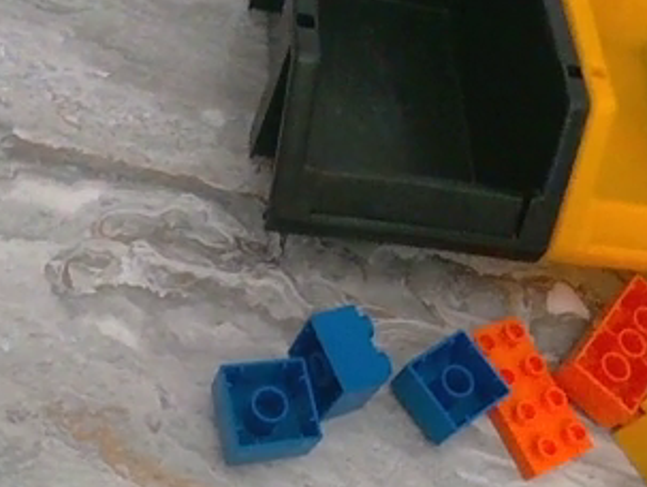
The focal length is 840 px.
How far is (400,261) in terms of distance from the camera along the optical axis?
0.368m

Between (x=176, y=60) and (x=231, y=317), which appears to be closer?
(x=231, y=317)

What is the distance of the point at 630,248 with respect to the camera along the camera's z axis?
36.2 cm

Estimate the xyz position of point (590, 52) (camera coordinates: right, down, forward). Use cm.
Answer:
(10.8, -7.7, 35.0)

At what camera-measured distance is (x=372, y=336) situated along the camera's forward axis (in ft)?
1.025

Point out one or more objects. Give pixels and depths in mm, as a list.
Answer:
- legos (534, 400): 338 mm

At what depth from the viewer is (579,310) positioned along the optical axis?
1.259 feet

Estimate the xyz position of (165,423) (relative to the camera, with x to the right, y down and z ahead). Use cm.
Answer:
(-5.7, 6.5, 29.8)

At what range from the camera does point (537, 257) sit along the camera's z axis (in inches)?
14.02

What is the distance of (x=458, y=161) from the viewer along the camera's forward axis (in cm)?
40.7

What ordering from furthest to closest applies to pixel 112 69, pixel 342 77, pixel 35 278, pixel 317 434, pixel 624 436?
1. pixel 342 77
2. pixel 112 69
3. pixel 624 436
4. pixel 35 278
5. pixel 317 434

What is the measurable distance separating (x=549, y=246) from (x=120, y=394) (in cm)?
18.4

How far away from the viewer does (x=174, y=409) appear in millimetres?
302

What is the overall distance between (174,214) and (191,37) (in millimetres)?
101

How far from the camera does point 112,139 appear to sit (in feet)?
1.174

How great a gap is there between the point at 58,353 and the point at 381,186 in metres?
0.137

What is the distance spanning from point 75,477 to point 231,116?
0.583 ft

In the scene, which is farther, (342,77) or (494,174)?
(342,77)
